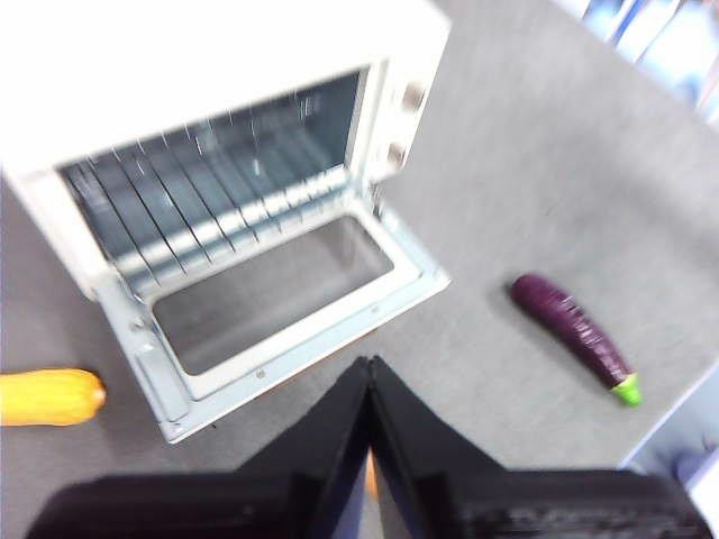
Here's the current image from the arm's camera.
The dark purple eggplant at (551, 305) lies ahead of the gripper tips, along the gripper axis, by 14.8in.
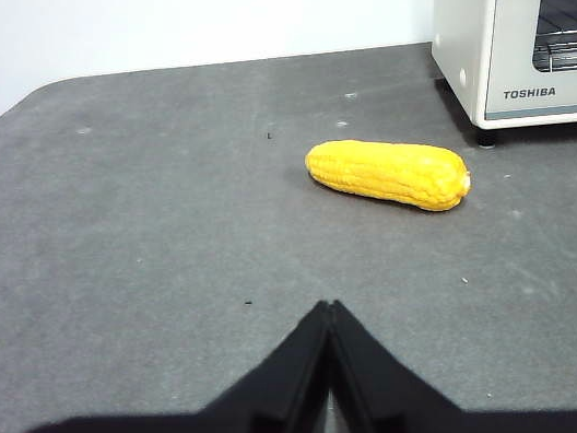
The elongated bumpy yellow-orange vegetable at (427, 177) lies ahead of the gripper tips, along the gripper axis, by 8.9in.
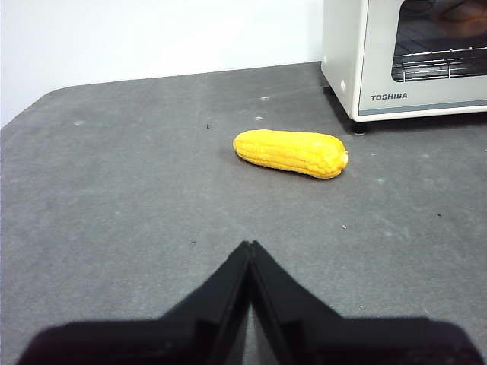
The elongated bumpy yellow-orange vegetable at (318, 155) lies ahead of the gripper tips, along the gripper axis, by 8.9in.
